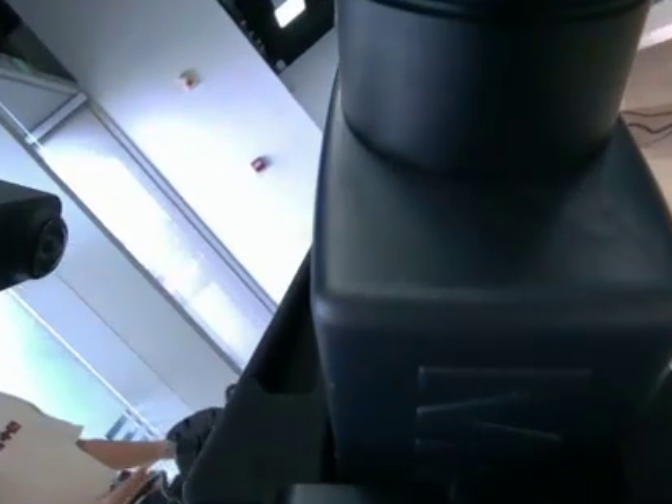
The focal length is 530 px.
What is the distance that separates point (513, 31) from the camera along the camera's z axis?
5.1 cm

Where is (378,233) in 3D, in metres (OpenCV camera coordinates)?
(0.005, -0.002, 0.056)

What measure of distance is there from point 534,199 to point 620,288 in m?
0.014

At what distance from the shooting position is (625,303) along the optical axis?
49 millimetres

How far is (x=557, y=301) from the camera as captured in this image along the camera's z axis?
5.0cm

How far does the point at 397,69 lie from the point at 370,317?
0.026 meters

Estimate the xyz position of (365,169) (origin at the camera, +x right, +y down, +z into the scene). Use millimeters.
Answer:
(3, -10, 62)

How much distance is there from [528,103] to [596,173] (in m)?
0.013

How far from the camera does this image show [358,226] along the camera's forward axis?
5.7cm

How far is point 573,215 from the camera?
0.184ft

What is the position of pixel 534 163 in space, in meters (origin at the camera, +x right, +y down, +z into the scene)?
(0.023, -0.010, 0.059)

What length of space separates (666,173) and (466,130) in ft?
2.820

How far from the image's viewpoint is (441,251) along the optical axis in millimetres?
54

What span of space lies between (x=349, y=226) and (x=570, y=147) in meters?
0.027

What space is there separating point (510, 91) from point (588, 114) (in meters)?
0.010

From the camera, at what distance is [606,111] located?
58 millimetres

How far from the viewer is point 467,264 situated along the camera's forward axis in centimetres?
5.3

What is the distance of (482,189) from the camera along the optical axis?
59mm
